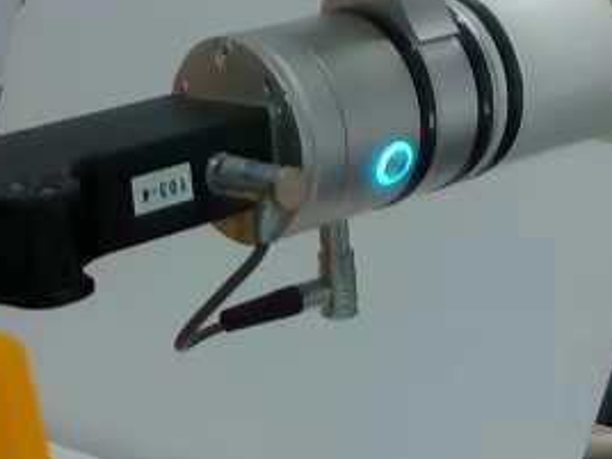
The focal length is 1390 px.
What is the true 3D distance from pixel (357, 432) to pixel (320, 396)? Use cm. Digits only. 3.0
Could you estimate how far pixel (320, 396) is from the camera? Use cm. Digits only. 82.8
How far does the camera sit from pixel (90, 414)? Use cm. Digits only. 85.4
